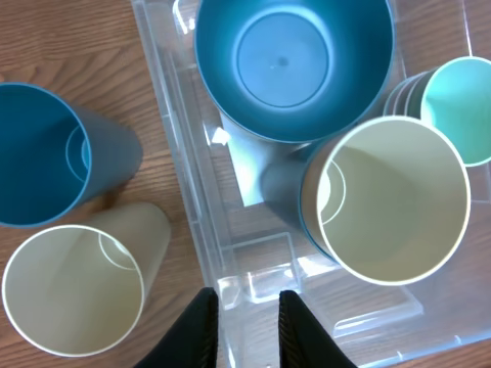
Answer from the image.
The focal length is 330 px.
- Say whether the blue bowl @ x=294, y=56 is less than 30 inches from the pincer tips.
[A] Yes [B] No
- [A]
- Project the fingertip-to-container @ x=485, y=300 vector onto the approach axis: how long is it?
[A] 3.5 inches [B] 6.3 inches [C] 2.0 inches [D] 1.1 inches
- [B]
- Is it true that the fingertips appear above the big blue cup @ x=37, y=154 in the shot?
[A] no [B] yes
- [A]
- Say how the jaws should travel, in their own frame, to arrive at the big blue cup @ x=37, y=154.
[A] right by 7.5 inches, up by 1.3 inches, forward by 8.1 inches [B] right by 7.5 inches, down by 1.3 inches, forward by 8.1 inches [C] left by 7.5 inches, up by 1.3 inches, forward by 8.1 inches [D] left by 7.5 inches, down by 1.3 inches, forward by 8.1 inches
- [D]
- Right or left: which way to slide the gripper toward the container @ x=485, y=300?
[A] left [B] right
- [B]
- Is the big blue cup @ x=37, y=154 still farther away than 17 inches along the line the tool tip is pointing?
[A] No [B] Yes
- [A]
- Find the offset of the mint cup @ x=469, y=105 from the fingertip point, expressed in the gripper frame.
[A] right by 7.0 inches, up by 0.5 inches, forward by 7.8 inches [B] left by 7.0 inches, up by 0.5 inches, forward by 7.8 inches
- [A]
